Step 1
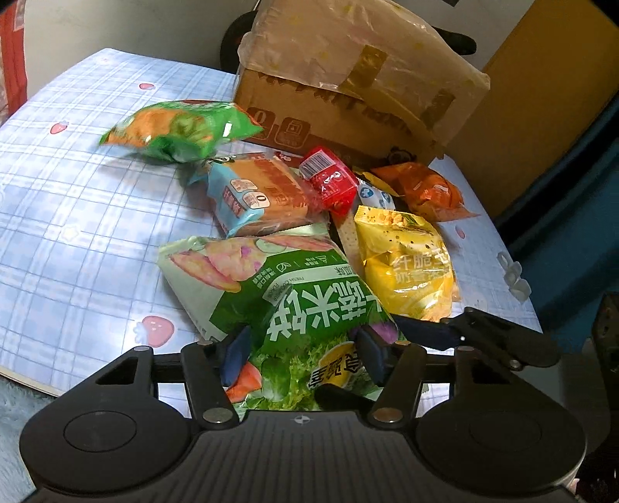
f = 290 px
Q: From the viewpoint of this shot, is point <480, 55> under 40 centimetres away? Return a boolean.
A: False
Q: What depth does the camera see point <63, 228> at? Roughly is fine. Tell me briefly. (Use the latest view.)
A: That's 19 centimetres.
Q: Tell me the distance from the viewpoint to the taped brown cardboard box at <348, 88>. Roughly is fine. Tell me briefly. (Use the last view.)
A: That's 28 centimetres.
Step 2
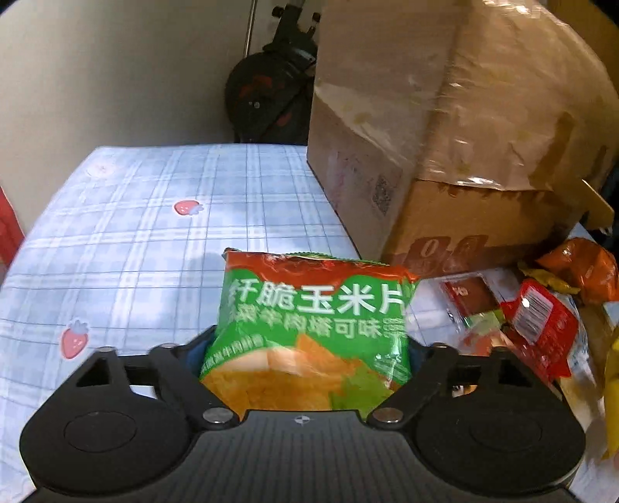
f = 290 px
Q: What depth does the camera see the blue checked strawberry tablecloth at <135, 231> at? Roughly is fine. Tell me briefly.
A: 20 centimetres, roughly.
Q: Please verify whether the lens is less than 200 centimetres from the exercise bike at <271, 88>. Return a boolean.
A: True
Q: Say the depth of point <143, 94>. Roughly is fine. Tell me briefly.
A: Roughly 83 centimetres.
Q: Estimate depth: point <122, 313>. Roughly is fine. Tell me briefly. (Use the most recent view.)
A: Maybe 15 centimetres.
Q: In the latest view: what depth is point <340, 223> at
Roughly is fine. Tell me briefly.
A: 24 centimetres from the camera.
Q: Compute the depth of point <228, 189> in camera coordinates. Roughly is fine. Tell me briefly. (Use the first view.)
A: Roughly 21 centimetres from the viewpoint.
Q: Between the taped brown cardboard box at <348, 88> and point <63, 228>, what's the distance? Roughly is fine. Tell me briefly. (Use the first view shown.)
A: Roughly 32 centimetres in a straight line.
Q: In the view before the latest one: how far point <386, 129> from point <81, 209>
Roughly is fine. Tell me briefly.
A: They're about 35 centimetres apart.
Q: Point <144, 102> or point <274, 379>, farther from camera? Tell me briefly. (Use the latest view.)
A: I think point <144, 102>.
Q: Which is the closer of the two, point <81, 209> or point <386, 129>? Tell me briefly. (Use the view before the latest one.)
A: Point <81, 209>, it seems.
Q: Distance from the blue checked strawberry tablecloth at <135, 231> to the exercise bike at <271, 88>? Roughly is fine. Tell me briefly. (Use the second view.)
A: Best guess: 103 centimetres.
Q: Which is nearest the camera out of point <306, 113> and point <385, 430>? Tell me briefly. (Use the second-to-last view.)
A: The nearer one is point <385, 430>.
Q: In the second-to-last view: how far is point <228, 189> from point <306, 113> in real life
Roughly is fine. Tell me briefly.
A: The distance is about 16 centimetres.
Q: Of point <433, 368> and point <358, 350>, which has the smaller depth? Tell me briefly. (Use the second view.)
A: That's point <433, 368>.
